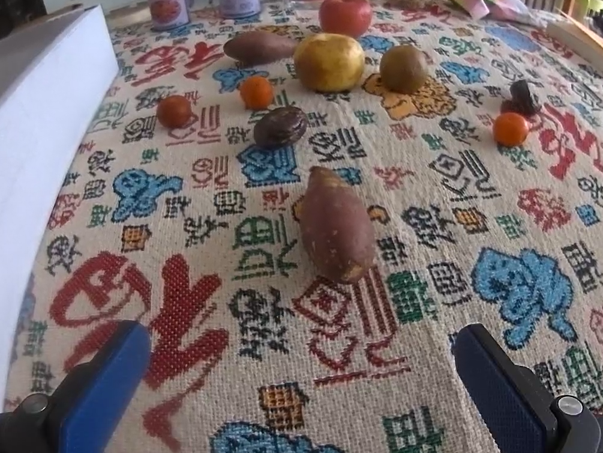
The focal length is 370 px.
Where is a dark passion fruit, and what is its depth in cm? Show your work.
Pixel: (280, 126)
Edges: (253, 134), (307, 120)
Apparent size = sqrt((307 - 253)**2 + (134 - 120)**2) = 56 px
True size ~ 4.2 cm
Depth = focal length * true size / apparent size = 370 * 4.2 / 56 = 27.8 cm
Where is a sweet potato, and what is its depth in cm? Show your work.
Pixel: (337, 222)
Edges: (300, 233), (370, 217)
Apparent size = sqrt((370 - 300)**2 + (233 - 217)**2) = 72 px
True size ~ 3.8 cm
Depth = focal length * true size / apparent size = 370 * 3.8 / 72 = 19.5 cm
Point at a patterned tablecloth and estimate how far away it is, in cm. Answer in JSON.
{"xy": [425, 411], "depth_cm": 15.4}
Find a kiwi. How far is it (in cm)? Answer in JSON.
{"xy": [402, 66], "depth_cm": 31.4}
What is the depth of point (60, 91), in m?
0.267
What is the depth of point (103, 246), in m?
0.228
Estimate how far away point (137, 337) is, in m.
0.099
